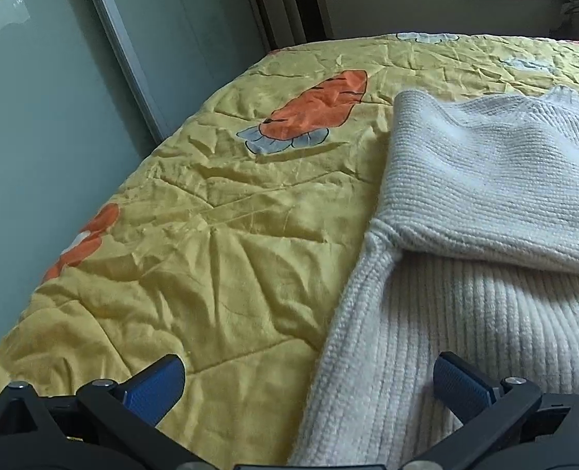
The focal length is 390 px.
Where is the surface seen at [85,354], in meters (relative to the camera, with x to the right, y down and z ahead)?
(-0.125, 0.070, 0.203)

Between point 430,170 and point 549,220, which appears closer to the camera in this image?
point 549,220

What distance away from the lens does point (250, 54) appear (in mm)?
1286

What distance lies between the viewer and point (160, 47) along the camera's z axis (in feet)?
2.762

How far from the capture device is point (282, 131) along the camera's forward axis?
359 millimetres

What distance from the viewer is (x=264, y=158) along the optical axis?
32.0 cm

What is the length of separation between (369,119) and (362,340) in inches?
9.95

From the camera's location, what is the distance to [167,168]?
35.8cm

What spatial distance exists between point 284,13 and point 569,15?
3.278ft

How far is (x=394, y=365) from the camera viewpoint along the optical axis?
14.9 centimetres

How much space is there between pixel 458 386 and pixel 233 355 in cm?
11.1

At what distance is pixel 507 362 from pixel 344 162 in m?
0.197

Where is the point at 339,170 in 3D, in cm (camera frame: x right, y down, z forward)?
(3.7, -4.9, 28.9)

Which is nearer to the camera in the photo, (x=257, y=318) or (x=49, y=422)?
(x=49, y=422)

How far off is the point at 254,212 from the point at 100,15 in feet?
2.326

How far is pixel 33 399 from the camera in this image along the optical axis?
0.075m

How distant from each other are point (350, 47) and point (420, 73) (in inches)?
7.85

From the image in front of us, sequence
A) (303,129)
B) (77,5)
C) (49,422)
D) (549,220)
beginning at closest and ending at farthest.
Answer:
1. (49,422)
2. (549,220)
3. (303,129)
4. (77,5)

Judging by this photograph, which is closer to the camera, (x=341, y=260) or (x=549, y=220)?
(x=549, y=220)

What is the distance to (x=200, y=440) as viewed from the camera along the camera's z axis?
0.494ft

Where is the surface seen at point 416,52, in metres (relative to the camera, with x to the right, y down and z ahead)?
(0.181, -0.269, 0.500)

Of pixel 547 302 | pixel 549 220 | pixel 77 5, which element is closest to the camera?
pixel 547 302

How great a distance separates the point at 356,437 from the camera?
127 mm
